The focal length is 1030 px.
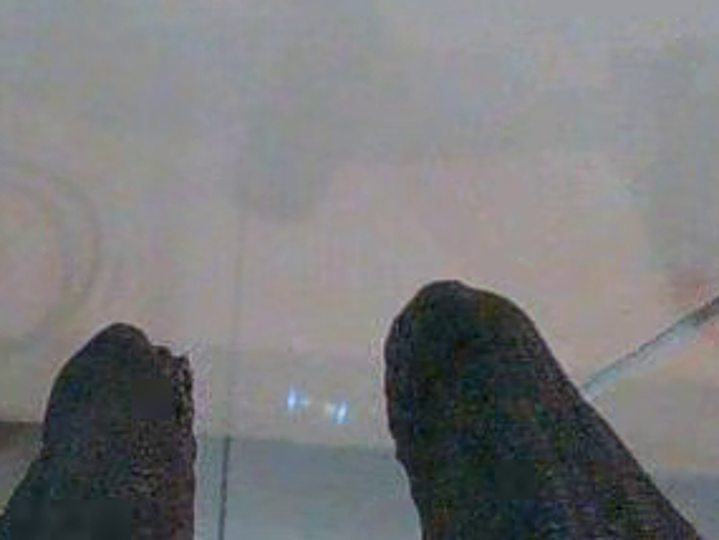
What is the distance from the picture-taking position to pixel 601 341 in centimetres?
35.4

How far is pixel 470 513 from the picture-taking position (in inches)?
3.03

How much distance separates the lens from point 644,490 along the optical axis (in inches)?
2.84

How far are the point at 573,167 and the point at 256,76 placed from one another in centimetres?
7.7

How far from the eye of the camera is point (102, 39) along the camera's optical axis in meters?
0.19

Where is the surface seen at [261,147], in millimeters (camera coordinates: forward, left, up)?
(229, 23, 27)

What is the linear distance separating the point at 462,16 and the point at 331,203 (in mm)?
84

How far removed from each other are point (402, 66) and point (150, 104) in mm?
54

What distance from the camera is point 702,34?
0.610ft

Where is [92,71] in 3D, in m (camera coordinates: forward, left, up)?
(0.200, 0.054, 0.040)

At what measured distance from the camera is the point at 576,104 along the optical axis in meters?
0.21

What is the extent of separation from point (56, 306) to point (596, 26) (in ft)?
0.75

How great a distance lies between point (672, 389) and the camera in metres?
0.40

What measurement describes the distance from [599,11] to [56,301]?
8.97 inches

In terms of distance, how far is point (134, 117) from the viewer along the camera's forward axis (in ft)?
0.71

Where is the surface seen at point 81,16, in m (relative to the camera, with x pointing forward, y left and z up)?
(0.182, 0.051, 0.046)

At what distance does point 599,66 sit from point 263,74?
0.06m

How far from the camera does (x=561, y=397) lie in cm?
8.1
